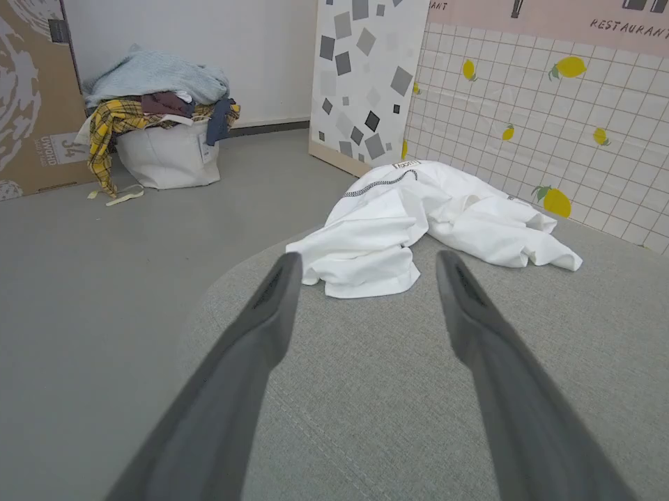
### Okay, point x=567, y=311 versus point x=667, y=254: which one's closer to the camera?
Point x=567, y=311.

### Which one is deeper in the image, point x=94, y=286 or point x=79, y=69?
Point x=79, y=69.

### Depth reading at point x=366, y=210?
0.366 meters.

### So how far away from us is point x=471, y=142 in this picture?
1.086 meters.

### Say the depth of point x=360, y=144.
1.427 meters.

